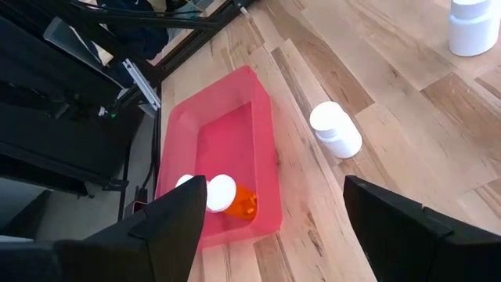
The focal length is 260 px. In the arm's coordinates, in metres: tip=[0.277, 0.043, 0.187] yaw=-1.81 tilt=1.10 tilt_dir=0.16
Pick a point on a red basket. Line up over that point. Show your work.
Red basket: pixel (220, 143)
Going straight down, the gripper lands at: (392, 256)
Gap right in the picture ≈ -0.227 m
Gap up in the picture ≈ 0.210 m
Picture right, in the arm's axes = (cos(yaw), sin(yaw)) = (cos(-1.81), sin(-1.81)) = (-0.237, -0.972)
Picture up, in the arm's axes = (-sin(yaw), cos(yaw)) = (0.972, -0.237)
Move = gap right × picture right + gap up × picture up = -0.227 × (-0.237, -0.972) + 0.210 × (0.972, -0.237) = (0.258, 0.171) m
Goal = tip + move = (0.277, 0.043) + (0.258, 0.171) = (0.535, 0.214) m
Length of the move = √(0.258² + 0.171²) = 0.310 m
Lined up before the move (within 0.02 m)? 0.310 ≥ 0.02, so no
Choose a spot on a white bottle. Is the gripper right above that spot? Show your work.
White bottle: pixel (331, 122)
Going straight down, the gripper lands at: (392, 256)
Gap right in the picture ≈ -0.008 m
Gap up in the picture ≈ 0.118 m
Picture right, in the arm's axes = (cos(yaw), sin(yaw)) = (cos(-1.81), sin(-1.81)) = (-0.237, -0.972)
Picture up, in the arm's axes = (-sin(yaw), cos(yaw)) = (0.972, -0.237)
Move = gap right × picture right + gap up × picture up = -0.008 × (-0.237, -0.972) + 0.118 × (0.972, -0.237) = (0.117, -0.020) m
Goal = tip + move = (0.277, 0.043) + (0.117, -0.020) = (0.394, 0.023) m
Length of the move = √(0.117² + (-0.020)²) = 0.119 m
Lined up (within 0.02 m)? 0.119 ≥ 0.02, so no
